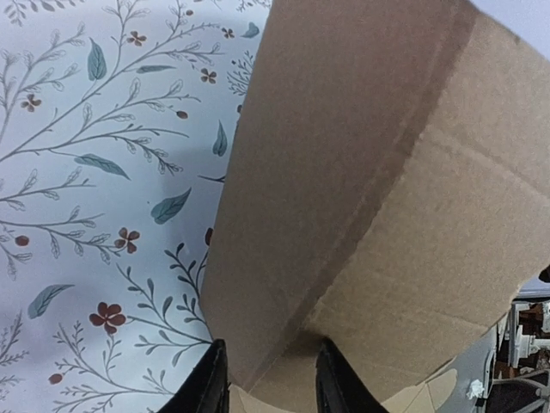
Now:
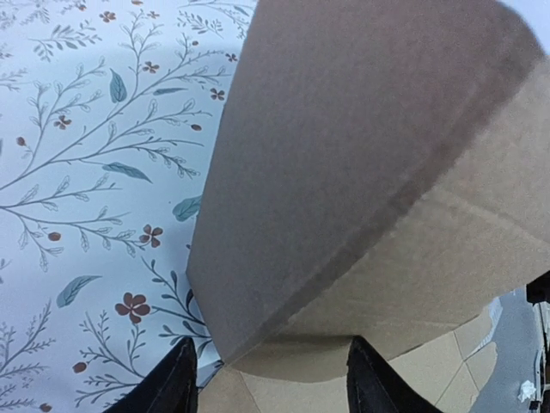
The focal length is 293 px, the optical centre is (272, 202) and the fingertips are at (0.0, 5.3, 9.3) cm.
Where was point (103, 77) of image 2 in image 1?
[81, 48]
